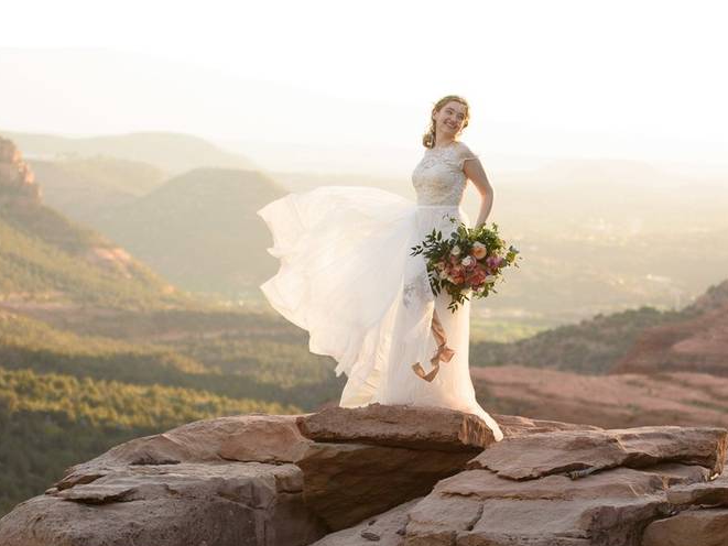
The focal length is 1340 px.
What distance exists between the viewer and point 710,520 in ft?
40.5

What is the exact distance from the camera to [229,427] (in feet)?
55.2

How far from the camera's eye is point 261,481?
15.2 meters

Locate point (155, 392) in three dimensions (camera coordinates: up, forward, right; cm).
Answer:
(-505, 5719, -879)

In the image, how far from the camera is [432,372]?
14.5m

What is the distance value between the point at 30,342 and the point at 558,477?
55.7 metres

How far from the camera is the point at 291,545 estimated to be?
50.7 ft

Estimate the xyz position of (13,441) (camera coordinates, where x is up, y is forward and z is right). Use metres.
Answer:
(-5.62, 45.16, -11.64)

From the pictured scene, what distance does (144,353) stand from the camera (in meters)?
72.0

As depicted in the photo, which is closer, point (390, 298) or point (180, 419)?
point (390, 298)

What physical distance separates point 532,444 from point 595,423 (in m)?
25.0

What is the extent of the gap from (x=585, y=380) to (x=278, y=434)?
28523 mm

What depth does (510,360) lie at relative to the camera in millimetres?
59760

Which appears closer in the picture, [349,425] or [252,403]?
[349,425]

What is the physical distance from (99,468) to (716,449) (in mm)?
6921

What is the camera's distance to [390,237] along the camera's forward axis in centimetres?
1514

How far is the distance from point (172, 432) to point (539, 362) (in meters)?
43.7

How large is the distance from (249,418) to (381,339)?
10.0ft

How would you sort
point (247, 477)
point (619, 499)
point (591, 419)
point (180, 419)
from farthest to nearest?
point (180, 419) → point (591, 419) → point (247, 477) → point (619, 499)

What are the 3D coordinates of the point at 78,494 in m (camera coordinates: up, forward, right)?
(-2.30, 14.02, -2.95)

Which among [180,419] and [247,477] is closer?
[247,477]

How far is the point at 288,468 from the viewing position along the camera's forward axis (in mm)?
15911

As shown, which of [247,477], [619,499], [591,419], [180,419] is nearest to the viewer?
[619,499]
